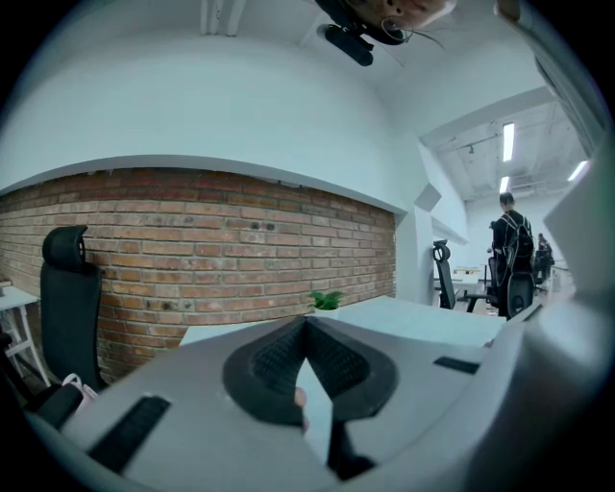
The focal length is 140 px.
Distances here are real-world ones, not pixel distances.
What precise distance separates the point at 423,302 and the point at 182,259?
65.16 inches

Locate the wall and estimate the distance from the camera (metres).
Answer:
(193,251), 0.504 metres

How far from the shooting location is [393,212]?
3.868 feet

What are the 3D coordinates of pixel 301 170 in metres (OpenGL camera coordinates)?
(-0.028, 0.335, -0.602)

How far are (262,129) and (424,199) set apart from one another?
1.29m

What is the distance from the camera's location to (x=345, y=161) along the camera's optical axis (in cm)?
73.2

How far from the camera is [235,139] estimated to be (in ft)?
1.54

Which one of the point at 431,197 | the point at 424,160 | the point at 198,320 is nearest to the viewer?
the point at 198,320

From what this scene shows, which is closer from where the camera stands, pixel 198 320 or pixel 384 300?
pixel 198 320

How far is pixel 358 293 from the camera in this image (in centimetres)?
90.7

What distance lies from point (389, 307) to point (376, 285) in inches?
9.43

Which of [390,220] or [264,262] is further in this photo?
[390,220]

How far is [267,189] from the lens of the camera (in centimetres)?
66.6

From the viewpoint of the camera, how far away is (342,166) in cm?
72.1

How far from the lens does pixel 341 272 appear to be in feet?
2.78

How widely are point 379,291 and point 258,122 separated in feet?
4.21

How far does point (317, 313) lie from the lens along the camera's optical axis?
1.811 ft

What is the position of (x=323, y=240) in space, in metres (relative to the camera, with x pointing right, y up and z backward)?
(0.088, 0.028, -0.799)
